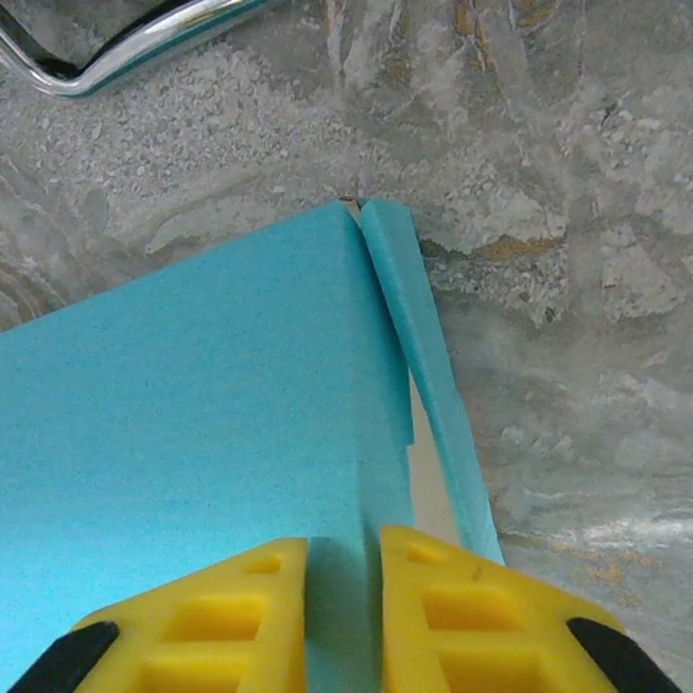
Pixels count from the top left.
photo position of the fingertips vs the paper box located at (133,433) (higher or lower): Lower
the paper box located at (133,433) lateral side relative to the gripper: Left
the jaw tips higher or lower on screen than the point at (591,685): Higher
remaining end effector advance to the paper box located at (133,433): 40 millimeters
